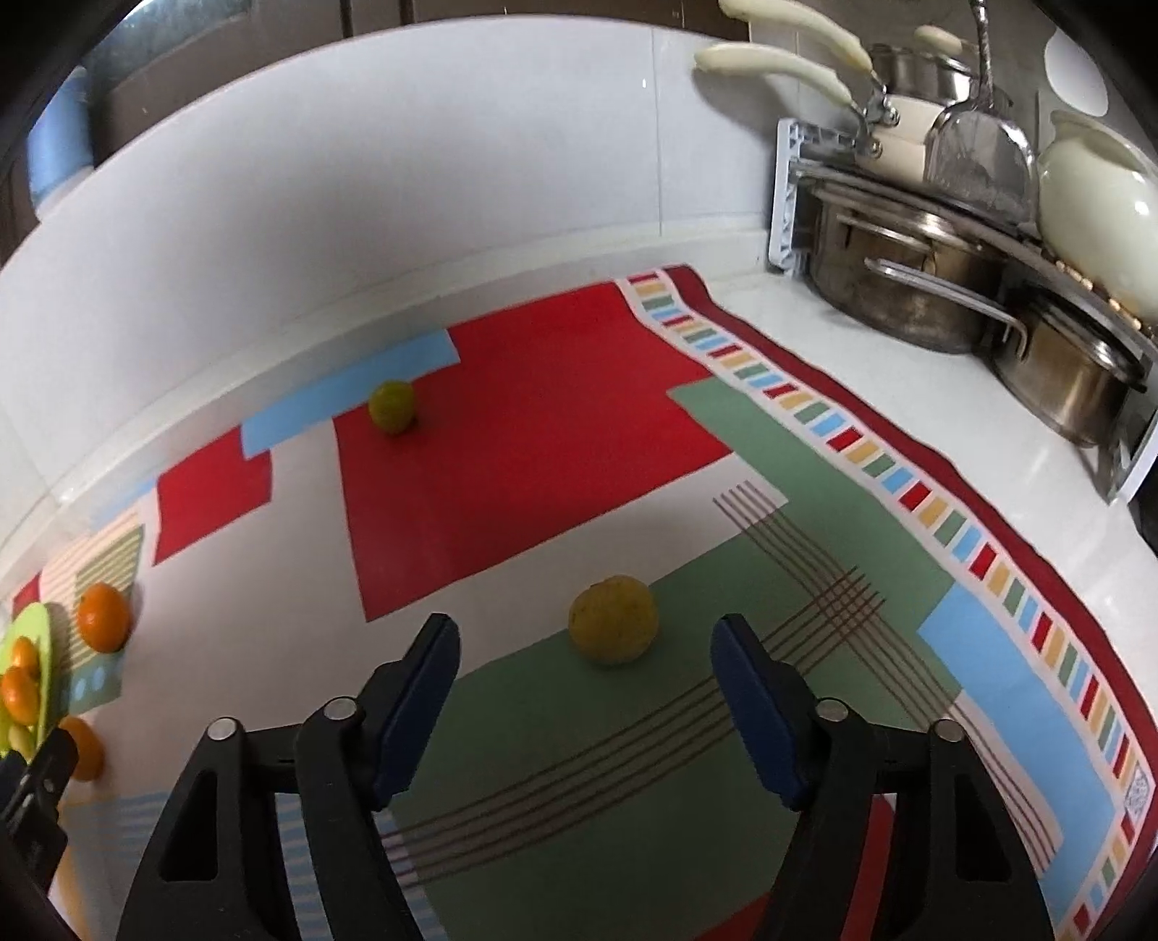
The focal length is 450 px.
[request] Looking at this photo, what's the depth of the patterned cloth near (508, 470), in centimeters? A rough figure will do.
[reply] Its depth is about 20 centimeters.
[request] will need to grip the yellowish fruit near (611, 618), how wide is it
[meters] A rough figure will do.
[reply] roughly 0.03 meters
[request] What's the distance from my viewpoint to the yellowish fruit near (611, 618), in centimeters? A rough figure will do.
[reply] It's 13 centimeters away.
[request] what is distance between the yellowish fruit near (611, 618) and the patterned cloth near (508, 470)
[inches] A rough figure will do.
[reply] Looks like 4 inches.
